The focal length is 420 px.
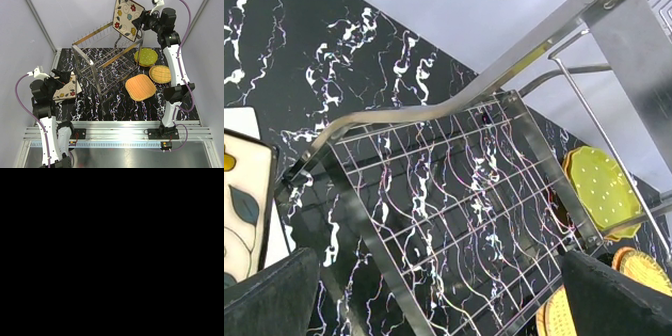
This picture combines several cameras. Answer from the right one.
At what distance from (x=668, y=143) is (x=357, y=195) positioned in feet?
0.92

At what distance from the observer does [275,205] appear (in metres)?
0.40

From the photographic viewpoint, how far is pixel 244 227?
363 millimetres

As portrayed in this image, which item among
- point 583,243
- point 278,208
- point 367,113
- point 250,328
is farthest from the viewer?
point 583,243

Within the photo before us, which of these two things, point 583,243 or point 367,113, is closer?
point 367,113

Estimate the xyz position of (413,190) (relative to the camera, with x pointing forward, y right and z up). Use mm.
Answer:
(555, -46, -31)

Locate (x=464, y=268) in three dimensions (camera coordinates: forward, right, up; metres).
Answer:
(0.550, 0.022, -0.135)

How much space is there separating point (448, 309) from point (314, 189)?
0.22 metres

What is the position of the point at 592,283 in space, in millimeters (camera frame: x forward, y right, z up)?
(117, 42, -33)

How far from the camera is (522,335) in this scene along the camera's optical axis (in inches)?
22.05

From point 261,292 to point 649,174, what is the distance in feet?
3.46

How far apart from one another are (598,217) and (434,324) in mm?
421

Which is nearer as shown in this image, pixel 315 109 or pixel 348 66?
pixel 315 109

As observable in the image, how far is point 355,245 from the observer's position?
467 mm

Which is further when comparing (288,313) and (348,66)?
(348,66)

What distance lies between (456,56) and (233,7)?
0.36 m

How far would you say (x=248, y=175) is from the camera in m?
0.39

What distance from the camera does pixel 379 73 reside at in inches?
24.09

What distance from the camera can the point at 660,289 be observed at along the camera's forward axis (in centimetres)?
79.2

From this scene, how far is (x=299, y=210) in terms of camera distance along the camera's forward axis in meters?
0.45

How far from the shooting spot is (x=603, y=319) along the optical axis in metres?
0.11

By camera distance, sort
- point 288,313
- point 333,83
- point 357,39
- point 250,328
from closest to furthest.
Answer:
1. point 250,328
2. point 288,313
3. point 333,83
4. point 357,39

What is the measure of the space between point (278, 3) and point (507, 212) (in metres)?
0.43
